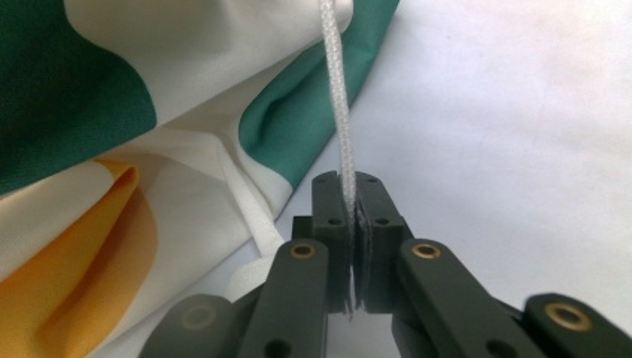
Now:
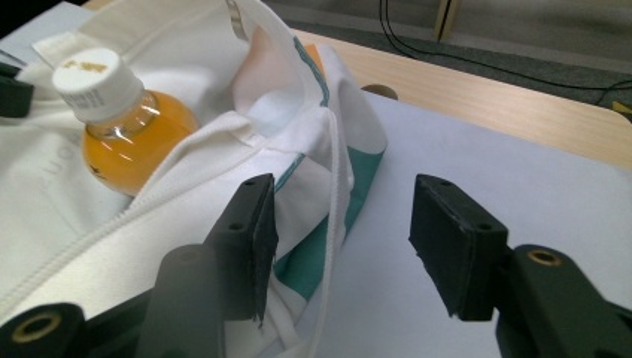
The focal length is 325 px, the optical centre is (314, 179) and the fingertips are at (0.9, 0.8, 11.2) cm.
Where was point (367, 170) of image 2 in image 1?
[378, 11]
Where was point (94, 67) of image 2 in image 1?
out of view
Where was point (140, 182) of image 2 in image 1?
out of view
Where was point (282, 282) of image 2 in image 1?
[255, 157]
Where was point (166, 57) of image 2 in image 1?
out of view
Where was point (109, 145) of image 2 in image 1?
out of view
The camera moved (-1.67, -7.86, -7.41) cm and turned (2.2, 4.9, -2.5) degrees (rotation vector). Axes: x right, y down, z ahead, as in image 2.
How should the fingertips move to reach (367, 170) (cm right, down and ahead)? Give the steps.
Match in image 1: (378, 11)
Lens distortion: small
With the camera's turn undone = (378, 11) rotated by (-2.2, -4.9, 2.5) degrees = (355, 31)
Parallax in y = 31 − 170 = -139 px
Pixels from centre = 31 − 179 = -148 px
Depth = (focal length × move down − pixels from centre × move ahead) ÷ parallax = (325 × (-7.86) − (-148) × (-7.41)) ÷ (-139) = (-2554.5 − 1096.68) ÷ (-139) = -3651.18 ÷ (-139) = 26.3 cm
Right of the camera = (x − centre x) × depth ÷ focal length = (367 − 314) × 26.3 ÷ 325 = 4.3 cm
Down from the camera = (y − centre y) × depth ÷ focal length = (170 − 179) × 26.3 ÷ 325 = -0.7 cm
Offset = (right, down, depth) − fingertips = (4.3, -0.7, 26.3) − (0.9, 0.8, 11.2) = (3.4, -1.5, 15.1) cm
Between the fingers? no
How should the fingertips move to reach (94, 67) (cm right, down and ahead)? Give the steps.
Match in image 1: out of view, so can't triangulate
Depth by eye ≈ 14.1 cm
Right of the camera ≈ -9.7 cm
Down from the camera ≈ -4.9 cm
Offset = (right, down, depth) − fingertips = (-9.7, -4.9, 14.1) − (0.9, 0.8, 11.2) = (-10.6, -5.7, 2.9) cm
Between the fingers? no
